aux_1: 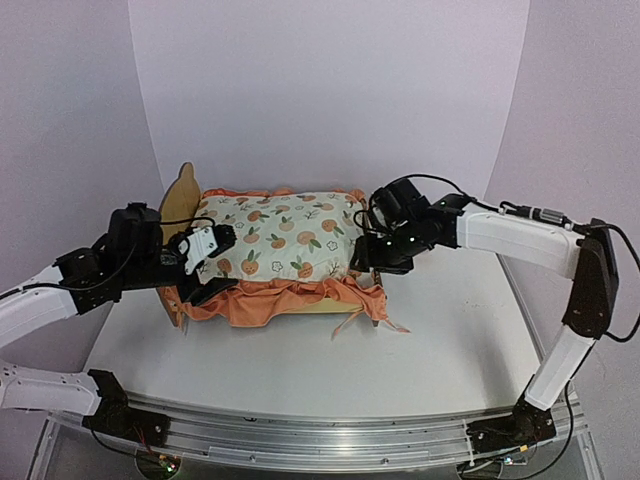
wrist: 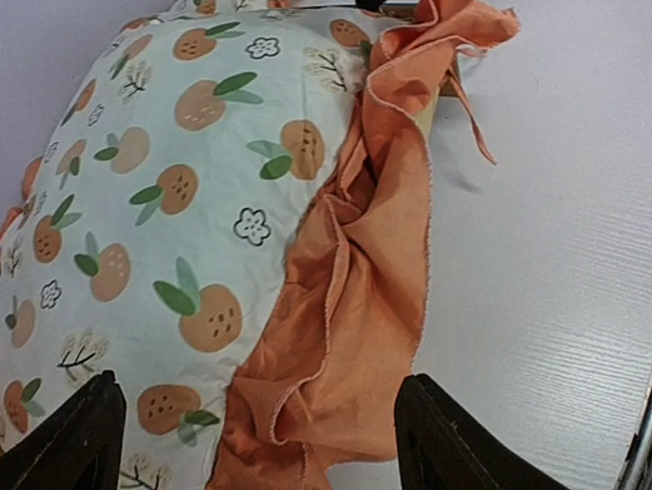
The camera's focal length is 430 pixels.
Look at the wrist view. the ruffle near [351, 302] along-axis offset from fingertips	11 cm.
